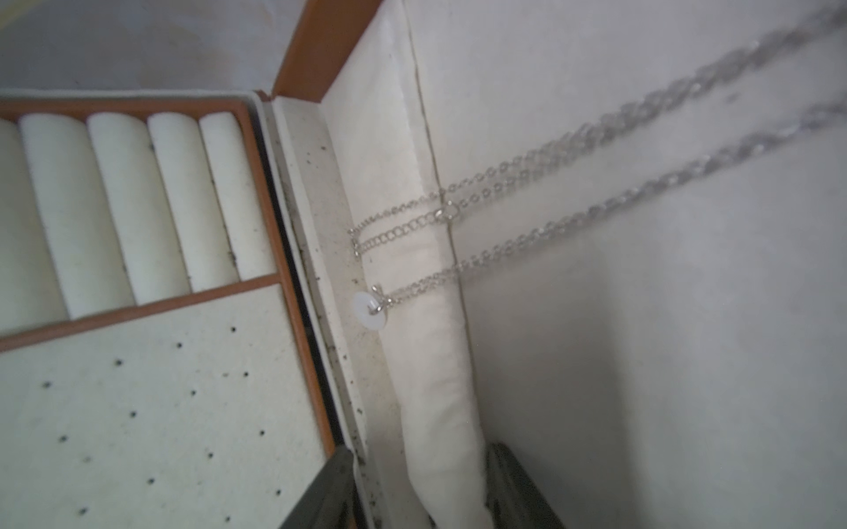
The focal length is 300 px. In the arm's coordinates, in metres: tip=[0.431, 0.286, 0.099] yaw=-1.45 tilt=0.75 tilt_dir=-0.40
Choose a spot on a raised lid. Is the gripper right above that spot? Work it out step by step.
Raised lid: pixel (641, 365)
Going straight down, the gripper lands at: (411, 442)
Gap right in the image: about 0.027 m
Gap up in the image: about 0.029 m
Image right, in the arm's axes = (cos(yaw), sin(yaw)) = (cos(-1.45), sin(-1.45)) = (0.121, -0.993)
Image up, in the arm's axes = (-sin(yaw), cos(yaw)) = (0.993, 0.121)
Move = gap right * image right + gap up * image up = 0.027 * (0.121, -0.993) + 0.029 * (0.993, 0.121) = (0.032, -0.023) m
New position = tip + move = (0.431, 0.286) + (0.032, -0.023) = (0.463, 0.263) m
Length of the move = sqrt(0.032^2 + (-0.023)^2) = 0.039 m
Lined up (within 0.02 m)? 0.039 >= 0.02, so no
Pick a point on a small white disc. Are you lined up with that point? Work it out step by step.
Small white disc: pixel (364, 309)
Going straight down, the gripper lands at: (411, 442)
Gap right in the image: about -0.017 m
Gap up in the image: about 0.042 m
Image right, in the arm's axes = (cos(yaw), sin(yaw)) = (cos(-1.45), sin(-1.45)) = (0.121, -0.993)
Image up, in the arm's axes = (-sin(yaw), cos(yaw)) = (0.993, 0.121)
Move = gap right * image right + gap up * image up = -0.017 * (0.121, -0.993) + 0.042 * (0.993, 0.121) = (0.040, 0.022) m
New position = tip + move = (0.431, 0.286) + (0.040, 0.022) = (0.471, 0.308) m
Length of the move = sqrt(0.040^2 + 0.022^2) = 0.046 m
Lined up (within 0.02 m)? 0.046 >= 0.02, so no
